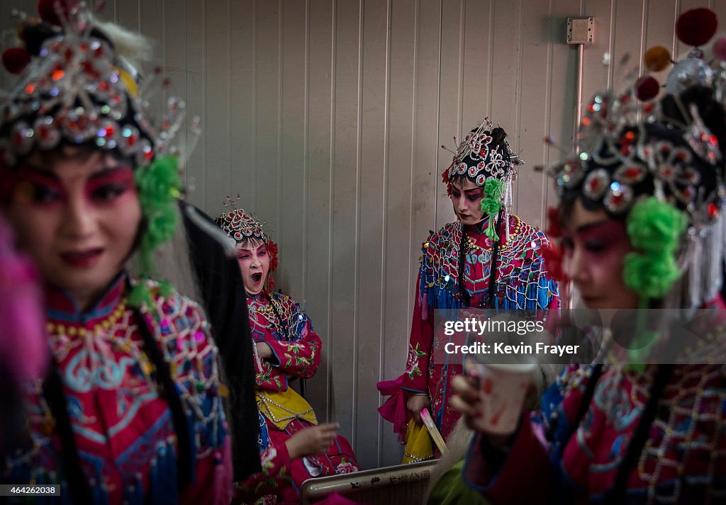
(1) Tell me the width of the performer in headdress at (469, 273) in the real world. I need it in m. No need to be exact. Number only.
Solution: 0.4
(2) In terms of distance to the camera, which is greater: the green pom-pom flower at (156, 215) or the silver headdress ornament at (486, 168)?
Solution: silver headdress ornament
(3) To pick up the silver headdress ornament at (486, 168), how wide is it across? I need it in m. No need to be exact. Number only.
Solution: 0.2
